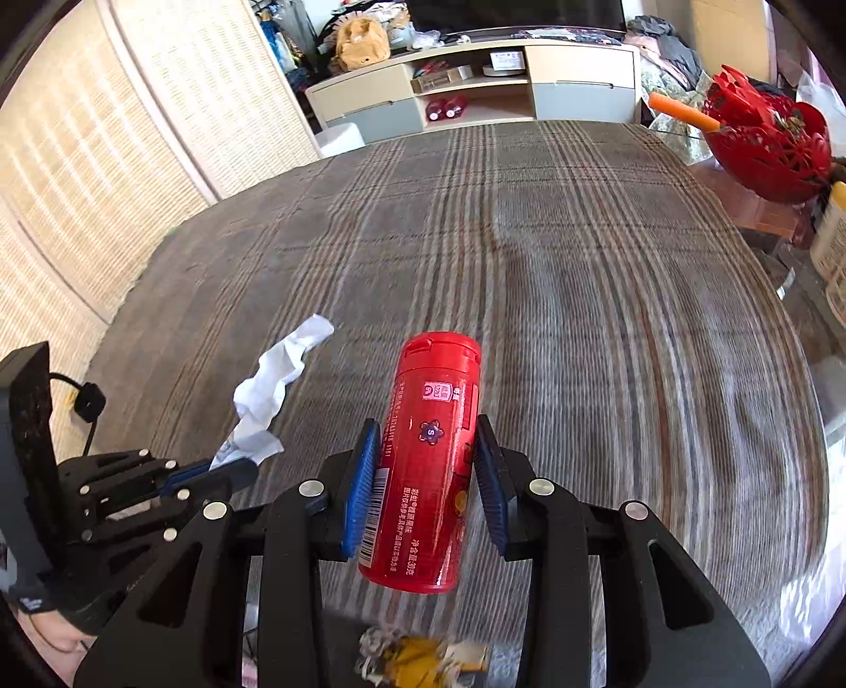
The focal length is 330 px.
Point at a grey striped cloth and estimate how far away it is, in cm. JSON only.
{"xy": [644, 366], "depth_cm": 14.7}
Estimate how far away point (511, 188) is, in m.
0.268
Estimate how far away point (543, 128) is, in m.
0.338
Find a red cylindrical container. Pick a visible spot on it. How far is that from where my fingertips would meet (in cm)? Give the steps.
Where the fingertips would meet: pixel (424, 438), depth ~ 12.9 cm
Red cylindrical container: pixel (410, 550), depth ~ 8.4 cm
Forward = object depth - fingertip depth = 8.4 - 12.9 = -4.5 cm
Right of the fingertips ~ -0.5 cm
Down from the fingertips ~ 2.4 cm
Straight-line distance = sqrt(forward**2 + right**2 + down**2) = sqrt((-4.5)**2 + (-0.5)**2 + 2.4**2) = 5.1 cm
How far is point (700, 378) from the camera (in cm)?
13.1
